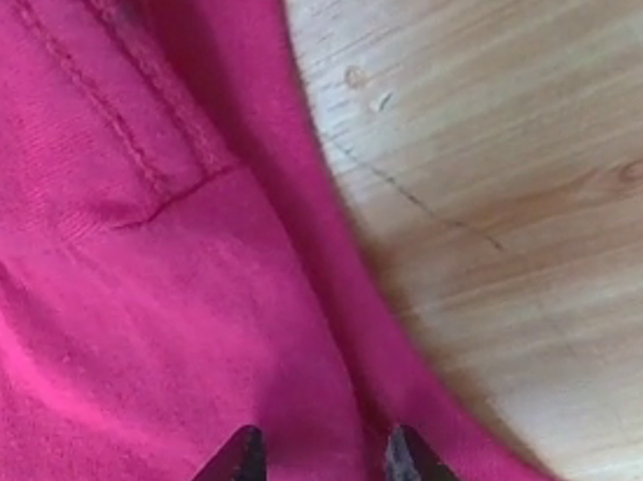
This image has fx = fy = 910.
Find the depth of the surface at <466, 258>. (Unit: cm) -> approx. 13.2 cm
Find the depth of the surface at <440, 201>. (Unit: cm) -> approx. 12.9 cm
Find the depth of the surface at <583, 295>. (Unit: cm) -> approx. 13.0 cm
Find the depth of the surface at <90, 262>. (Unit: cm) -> approx. 14.0 cm
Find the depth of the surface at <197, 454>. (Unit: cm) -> approx. 15.4 cm
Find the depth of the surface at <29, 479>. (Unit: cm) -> approx. 16.5 cm
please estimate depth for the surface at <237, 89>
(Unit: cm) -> approx. 12.6 cm
